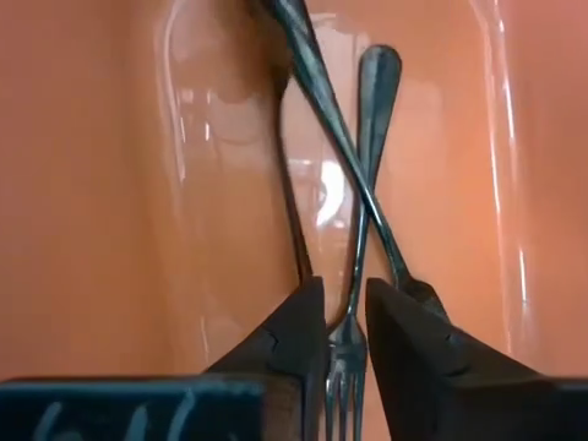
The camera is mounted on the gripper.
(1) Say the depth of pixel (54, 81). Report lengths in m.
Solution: I'd estimate 0.098m.
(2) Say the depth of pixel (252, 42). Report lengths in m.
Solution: I'd estimate 0.153m.
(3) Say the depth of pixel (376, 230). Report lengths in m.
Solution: I'd estimate 0.164m.
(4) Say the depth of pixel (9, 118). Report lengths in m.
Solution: I'd estimate 0.081m.
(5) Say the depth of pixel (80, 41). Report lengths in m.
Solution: I'd estimate 0.112m.
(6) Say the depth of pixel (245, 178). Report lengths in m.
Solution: I'd estimate 0.157m.
